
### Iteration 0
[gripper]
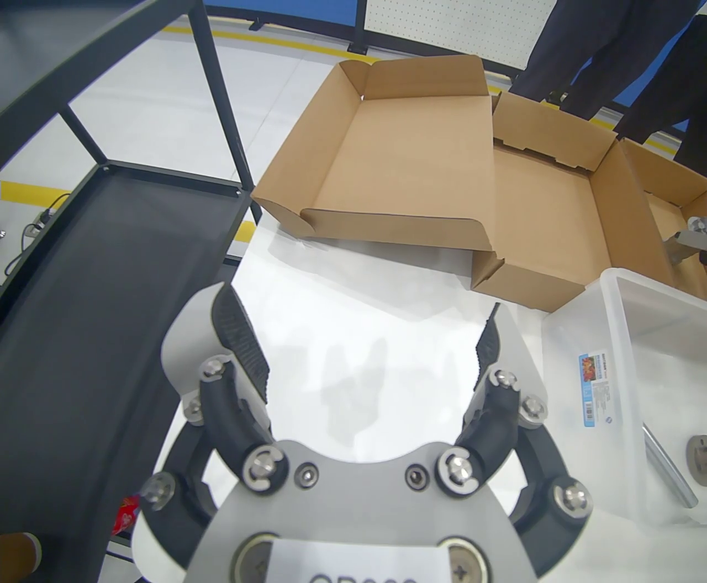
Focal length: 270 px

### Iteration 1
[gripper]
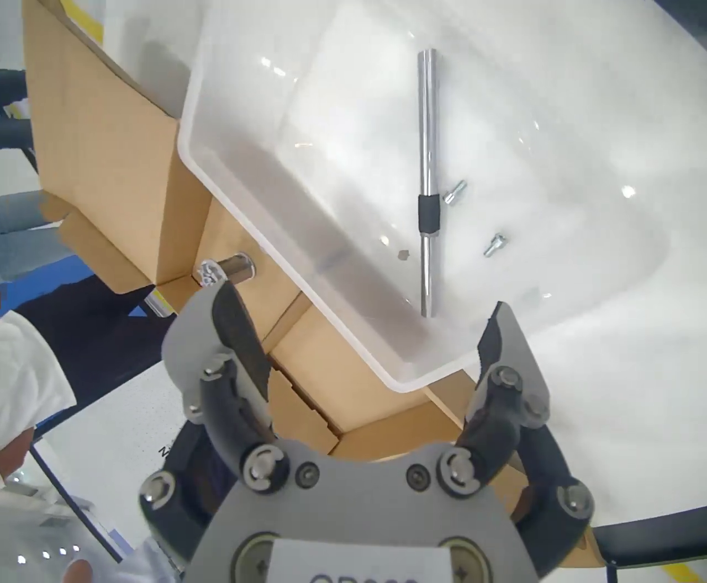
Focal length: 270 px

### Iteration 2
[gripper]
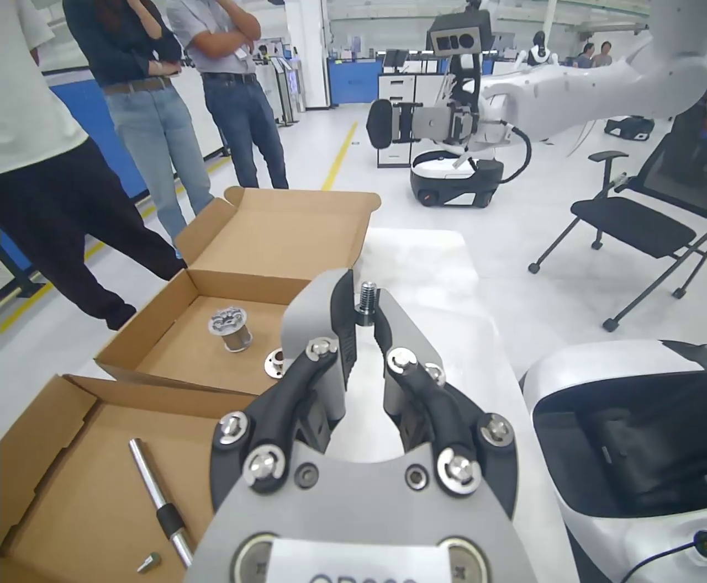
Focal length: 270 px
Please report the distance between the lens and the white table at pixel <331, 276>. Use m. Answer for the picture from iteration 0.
Approximately 0.30 m.
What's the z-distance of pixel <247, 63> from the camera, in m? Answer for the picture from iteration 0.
1.48 m or so.
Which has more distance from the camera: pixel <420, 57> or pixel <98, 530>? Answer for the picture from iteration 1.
Pixel <98, 530> is the more distant one.
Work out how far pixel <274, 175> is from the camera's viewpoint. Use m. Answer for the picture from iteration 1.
The depth is 0.27 m.
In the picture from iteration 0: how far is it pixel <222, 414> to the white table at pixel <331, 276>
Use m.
approx 0.23 m
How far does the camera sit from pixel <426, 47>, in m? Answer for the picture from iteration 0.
It's 1.45 m away.
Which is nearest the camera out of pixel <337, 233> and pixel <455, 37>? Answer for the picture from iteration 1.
Pixel <455, 37> is closest.
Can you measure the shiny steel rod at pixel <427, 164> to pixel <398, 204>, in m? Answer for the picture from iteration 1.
My estimate is 0.04 m.
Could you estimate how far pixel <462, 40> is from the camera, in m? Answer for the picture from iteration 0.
Close to 1.39 m.
